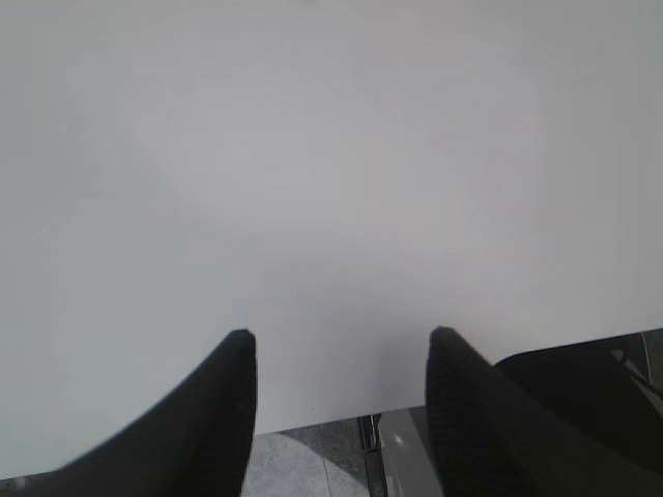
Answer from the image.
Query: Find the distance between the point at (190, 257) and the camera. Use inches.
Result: ~14.2 in.
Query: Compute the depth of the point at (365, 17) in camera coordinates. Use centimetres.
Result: ~35.5 cm.
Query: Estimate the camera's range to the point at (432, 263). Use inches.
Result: ~14.1 in.
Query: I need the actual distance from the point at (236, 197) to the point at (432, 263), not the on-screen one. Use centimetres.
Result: ~14.5 cm.
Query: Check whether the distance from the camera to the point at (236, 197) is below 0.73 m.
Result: Yes.
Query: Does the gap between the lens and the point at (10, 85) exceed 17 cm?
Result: Yes.
